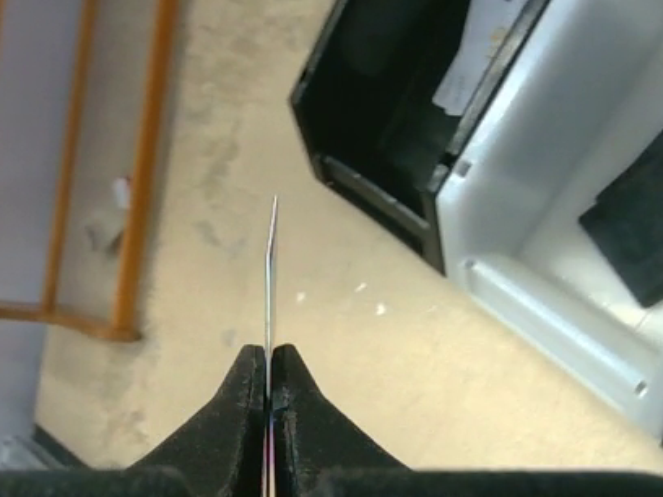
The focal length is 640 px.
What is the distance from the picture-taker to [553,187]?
32.4cm

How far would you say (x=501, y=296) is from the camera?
0.30 m

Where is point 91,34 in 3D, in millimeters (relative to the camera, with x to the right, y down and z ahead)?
(-268, -238, 704)

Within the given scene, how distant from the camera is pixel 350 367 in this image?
414 mm

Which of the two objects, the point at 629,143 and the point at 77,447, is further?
the point at 77,447

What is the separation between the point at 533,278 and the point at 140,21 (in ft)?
1.65

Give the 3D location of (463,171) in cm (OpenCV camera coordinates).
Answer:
(5.6, -3.3, 28.4)

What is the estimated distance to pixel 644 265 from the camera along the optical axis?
30.0 centimetres

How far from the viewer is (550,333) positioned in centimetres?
28.9

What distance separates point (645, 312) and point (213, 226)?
33.8cm

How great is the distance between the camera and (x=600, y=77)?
11.68 inches

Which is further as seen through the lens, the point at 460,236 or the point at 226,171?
the point at 226,171

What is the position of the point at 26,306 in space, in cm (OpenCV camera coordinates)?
(-32.9, 6.2, 65.8)

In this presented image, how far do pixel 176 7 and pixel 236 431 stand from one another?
58.1 centimetres

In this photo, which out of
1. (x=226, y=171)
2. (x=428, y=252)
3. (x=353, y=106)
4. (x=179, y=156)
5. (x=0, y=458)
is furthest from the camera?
(x=0, y=458)

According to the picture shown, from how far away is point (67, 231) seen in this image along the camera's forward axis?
69.3cm

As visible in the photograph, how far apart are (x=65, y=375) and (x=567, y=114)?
590 mm

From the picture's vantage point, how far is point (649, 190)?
30.3cm

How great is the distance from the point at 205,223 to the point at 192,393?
0.14 metres

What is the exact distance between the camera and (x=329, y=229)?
44.2 cm

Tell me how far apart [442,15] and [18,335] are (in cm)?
62.2

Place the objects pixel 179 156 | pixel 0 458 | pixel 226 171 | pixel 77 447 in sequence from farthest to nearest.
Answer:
1. pixel 0 458
2. pixel 77 447
3. pixel 179 156
4. pixel 226 171

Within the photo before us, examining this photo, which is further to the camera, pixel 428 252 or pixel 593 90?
pixel 428 252
